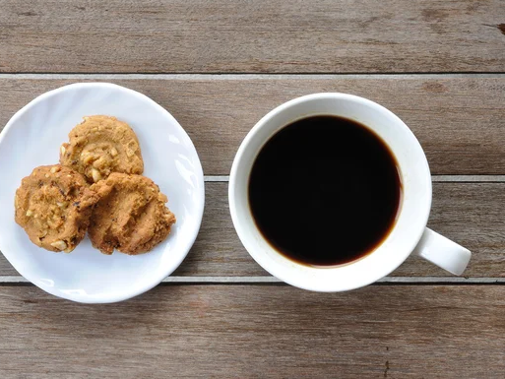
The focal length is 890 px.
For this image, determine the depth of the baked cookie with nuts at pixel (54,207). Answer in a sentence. The camera is separated from the baked cookie with nuts at pixel (54,207) by 16.9 inches.
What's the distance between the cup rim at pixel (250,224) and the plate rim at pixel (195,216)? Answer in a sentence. A straight line from the cup rim at pixel (250,224) to the plate rim at pixel (195,216) would be 1.3 inches long.
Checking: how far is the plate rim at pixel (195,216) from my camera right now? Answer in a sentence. The distance from the camera to the plate rim at pixel (195,216) is 17.7 inches.
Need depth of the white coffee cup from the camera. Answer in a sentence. The camera depth at the white coffee cup is 16.8 inches.
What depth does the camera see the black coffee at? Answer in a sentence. From the lens, the black coffee is about 17.1 inches away.
